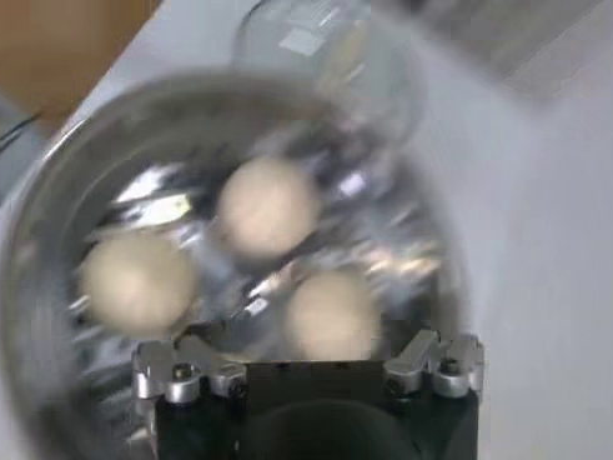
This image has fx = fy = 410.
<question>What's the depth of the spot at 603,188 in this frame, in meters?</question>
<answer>That's 0.73 m.</answer>
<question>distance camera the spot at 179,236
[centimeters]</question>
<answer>It's about 32 cm away.</answer>
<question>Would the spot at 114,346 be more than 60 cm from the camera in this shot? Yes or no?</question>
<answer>No.</answer>
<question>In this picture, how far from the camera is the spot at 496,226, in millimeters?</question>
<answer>I'd estimate 632 mm.</answer>
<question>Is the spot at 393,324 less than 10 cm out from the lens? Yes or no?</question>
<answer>No.</answer>
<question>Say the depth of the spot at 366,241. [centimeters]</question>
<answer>Maybe 34 cm.</answer>
